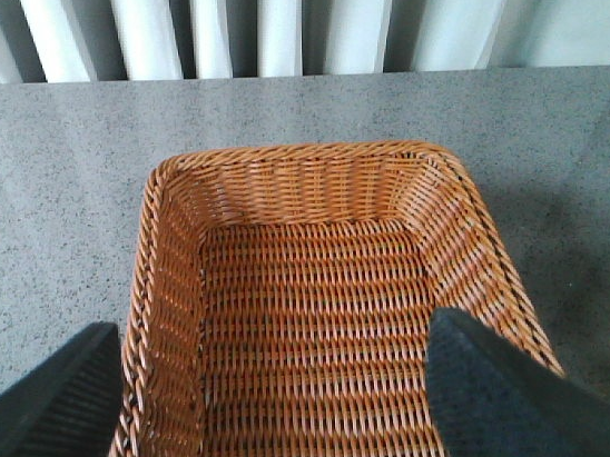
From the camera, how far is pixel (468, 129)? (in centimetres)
It's roughly 57.6cm from the lens.
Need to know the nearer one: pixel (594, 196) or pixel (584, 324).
Pixel (584, 324) is closer to the camera.
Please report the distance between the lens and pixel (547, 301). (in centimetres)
About 42.9cm from the camera.
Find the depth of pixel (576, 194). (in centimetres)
51.3cm.
